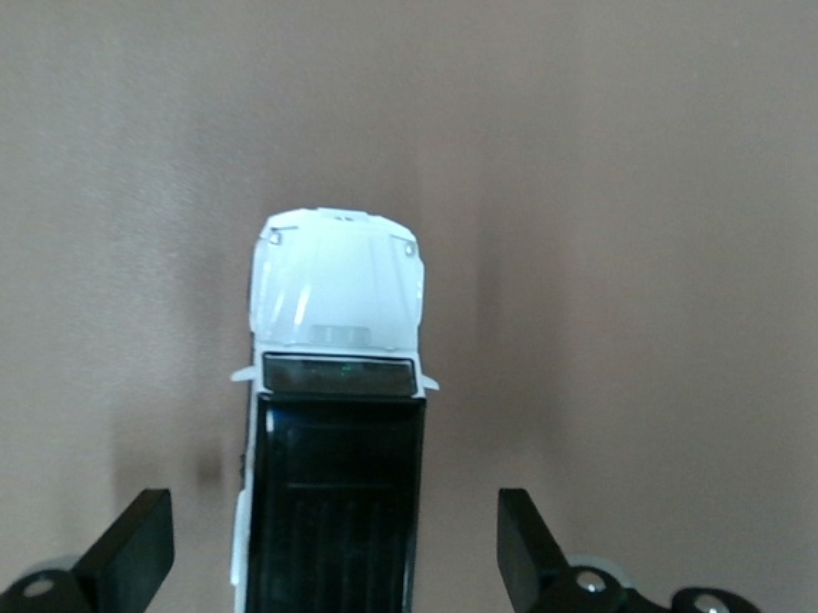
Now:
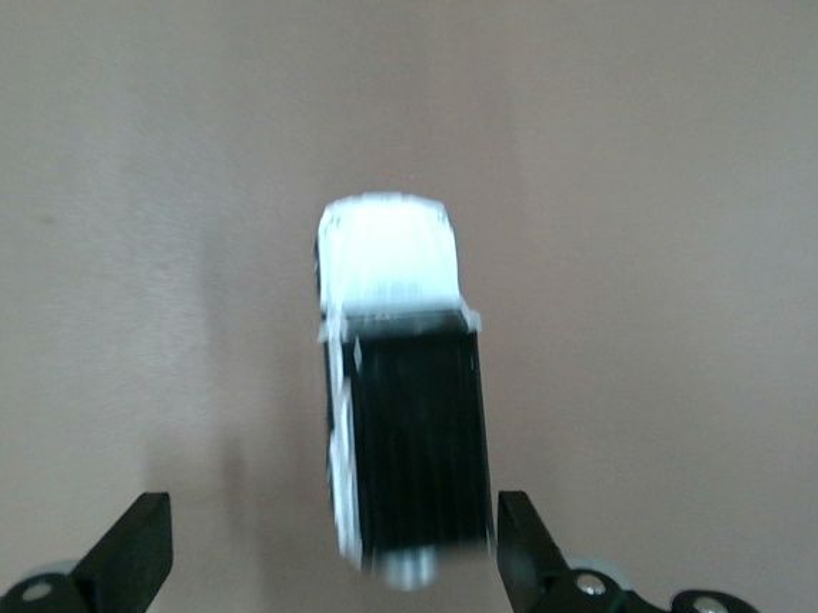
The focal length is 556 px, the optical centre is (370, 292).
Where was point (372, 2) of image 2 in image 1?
out of view
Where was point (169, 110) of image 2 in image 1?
out of view
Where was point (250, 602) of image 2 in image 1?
out of view
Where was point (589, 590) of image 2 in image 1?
on the gripper
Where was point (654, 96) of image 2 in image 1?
out of view
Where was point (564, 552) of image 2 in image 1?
on the gripper
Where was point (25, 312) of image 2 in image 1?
out of view
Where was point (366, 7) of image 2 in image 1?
out of view
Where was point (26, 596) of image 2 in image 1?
on the gripper
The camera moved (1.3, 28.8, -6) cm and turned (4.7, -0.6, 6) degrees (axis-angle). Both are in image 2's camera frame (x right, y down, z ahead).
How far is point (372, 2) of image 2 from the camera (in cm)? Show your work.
In image 1: out of view, so can't triangulate
Depth by eye ≈ 23.2 cm
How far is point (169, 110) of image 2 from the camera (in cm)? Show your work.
In image 1: out of view, so can't triangulate
Depth by eye ≈ 21.5 cm
